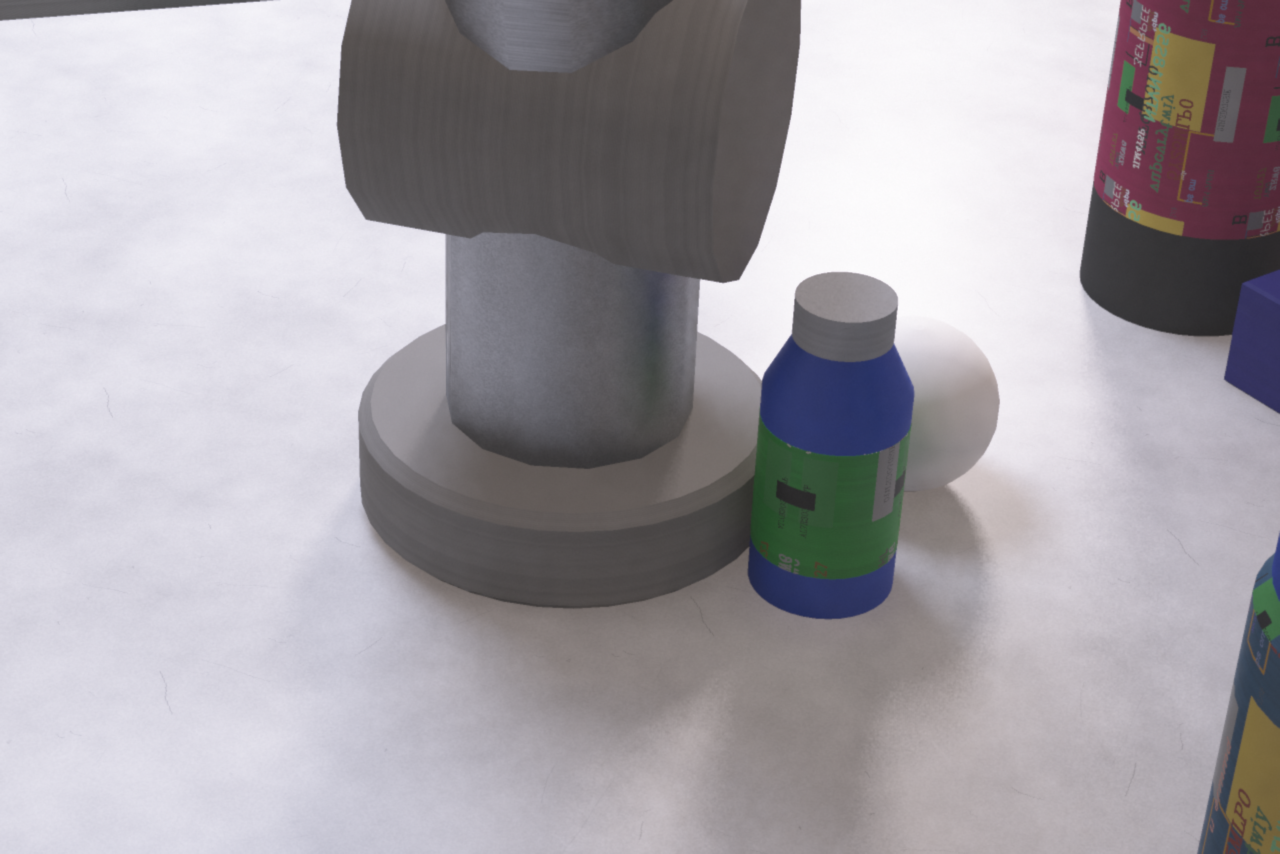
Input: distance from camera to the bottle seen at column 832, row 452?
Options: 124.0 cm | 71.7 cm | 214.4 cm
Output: 71.7 cm
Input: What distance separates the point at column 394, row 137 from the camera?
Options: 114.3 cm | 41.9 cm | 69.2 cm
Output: 69.2 cm
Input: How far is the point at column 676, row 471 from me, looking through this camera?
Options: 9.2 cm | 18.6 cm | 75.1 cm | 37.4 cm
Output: 75.1 cm
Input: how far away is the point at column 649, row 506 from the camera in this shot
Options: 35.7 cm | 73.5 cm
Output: 73.5 cm
